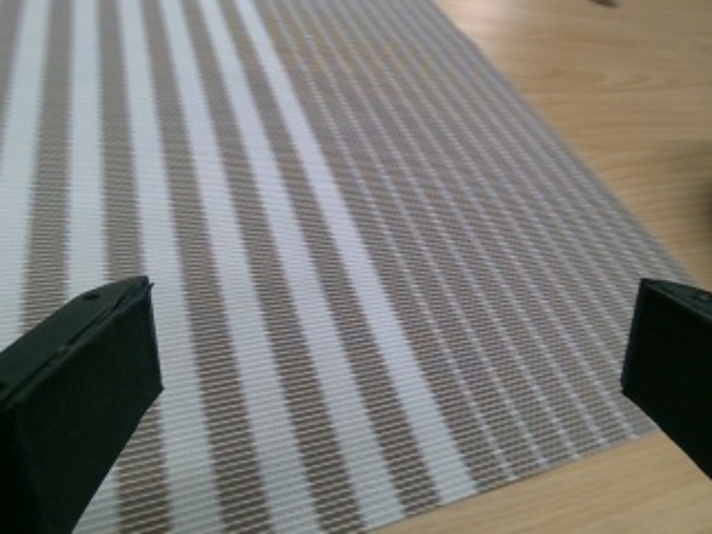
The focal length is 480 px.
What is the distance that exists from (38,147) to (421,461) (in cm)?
17.4

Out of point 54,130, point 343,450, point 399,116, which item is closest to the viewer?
point 343,450

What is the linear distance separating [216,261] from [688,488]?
0.169 meters

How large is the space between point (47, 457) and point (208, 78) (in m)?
0.211

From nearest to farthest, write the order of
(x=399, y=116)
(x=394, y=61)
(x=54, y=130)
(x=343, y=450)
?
(x=343, y=450) < (x=54, y=130) < (x=399, y=116) < (x=394, y=61)

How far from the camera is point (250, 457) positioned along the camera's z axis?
0.413 feet

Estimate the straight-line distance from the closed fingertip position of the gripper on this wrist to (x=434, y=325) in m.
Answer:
0.061

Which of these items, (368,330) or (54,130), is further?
(54,130)

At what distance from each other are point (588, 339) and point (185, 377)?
0.145 metres

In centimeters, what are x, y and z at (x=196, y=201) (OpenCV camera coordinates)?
(-6.0, -2.5, 18.0)

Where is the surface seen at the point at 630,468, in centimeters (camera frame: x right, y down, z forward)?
(8.7, 6.3, 15.3)

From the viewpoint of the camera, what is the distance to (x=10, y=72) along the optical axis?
200 mm

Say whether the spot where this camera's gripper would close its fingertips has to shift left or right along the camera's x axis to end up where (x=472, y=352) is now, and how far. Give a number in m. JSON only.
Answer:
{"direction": "right", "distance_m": 0.033}

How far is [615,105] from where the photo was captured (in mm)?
336

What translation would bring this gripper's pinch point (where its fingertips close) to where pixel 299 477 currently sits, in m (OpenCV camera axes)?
(-0.022, 0.048, 0.012)

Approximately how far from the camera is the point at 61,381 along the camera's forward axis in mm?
62

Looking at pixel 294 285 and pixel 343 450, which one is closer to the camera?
pixel 343 450

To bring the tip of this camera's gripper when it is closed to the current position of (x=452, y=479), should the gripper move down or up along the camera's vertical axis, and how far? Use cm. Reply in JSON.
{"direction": "down", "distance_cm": 5.2}

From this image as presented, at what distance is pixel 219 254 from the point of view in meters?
0.166

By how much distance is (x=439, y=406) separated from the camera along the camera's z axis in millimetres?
150

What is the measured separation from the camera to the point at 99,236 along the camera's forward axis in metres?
0.159

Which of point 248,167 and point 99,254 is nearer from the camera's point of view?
point 99,254

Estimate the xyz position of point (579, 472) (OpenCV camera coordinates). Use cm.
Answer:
(6.8, 6.3, 14.7)

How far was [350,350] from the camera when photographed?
155mm

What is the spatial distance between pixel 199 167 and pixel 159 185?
19 millimetres

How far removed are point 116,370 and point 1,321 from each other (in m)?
0.082

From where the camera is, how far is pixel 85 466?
6.8cm
